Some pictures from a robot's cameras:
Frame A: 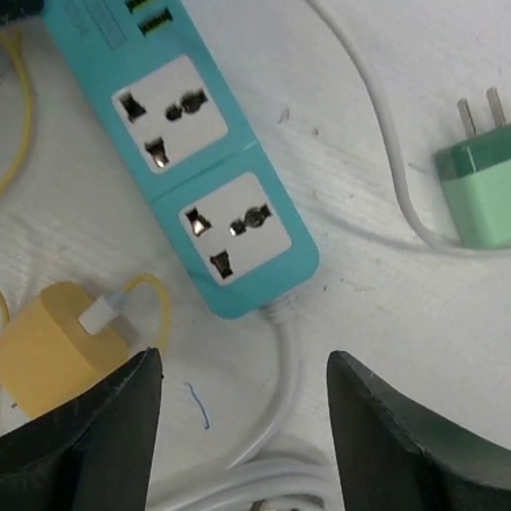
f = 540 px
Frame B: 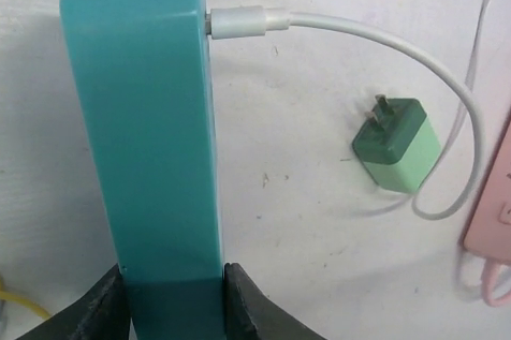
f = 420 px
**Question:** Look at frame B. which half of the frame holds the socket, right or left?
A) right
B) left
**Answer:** A)

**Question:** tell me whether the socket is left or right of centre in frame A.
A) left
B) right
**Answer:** A)

